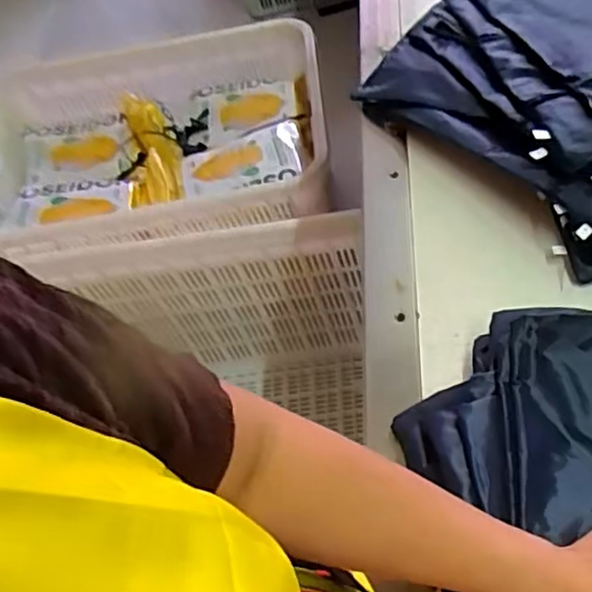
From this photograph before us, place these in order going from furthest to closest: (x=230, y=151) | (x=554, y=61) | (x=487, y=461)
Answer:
(x=230, y=151)
(x=554, y=61)
(x=487, y=461)

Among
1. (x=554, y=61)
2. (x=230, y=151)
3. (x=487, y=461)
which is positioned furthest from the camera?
(x=230, y=151)

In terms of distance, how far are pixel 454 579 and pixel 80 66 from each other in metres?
1.756

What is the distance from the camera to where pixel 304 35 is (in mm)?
1652

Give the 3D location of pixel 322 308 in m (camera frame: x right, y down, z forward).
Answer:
(0.071, 0.034, 1.466)

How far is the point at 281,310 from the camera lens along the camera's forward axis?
1477 millimetres

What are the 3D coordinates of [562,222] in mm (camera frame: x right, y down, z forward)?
(249, -69, 583)

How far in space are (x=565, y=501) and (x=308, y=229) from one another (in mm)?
941

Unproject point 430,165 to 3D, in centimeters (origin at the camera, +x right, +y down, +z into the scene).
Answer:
(15.0, -13.7, 71.4)

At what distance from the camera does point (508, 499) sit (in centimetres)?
42.6

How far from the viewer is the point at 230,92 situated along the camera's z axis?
5.660 ft

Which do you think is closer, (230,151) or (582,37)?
(582,37)

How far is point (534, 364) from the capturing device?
474mm

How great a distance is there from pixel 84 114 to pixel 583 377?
5.216ft

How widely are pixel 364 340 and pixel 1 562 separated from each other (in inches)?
52.97

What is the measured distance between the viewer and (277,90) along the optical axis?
5.508 feet

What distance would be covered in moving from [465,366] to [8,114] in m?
1.637

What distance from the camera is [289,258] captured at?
4.428 ft

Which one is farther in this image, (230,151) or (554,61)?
(230,151)

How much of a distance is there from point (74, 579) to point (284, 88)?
5.123 ft

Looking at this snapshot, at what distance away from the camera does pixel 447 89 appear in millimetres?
721

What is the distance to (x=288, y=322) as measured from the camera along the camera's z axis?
150.7cm
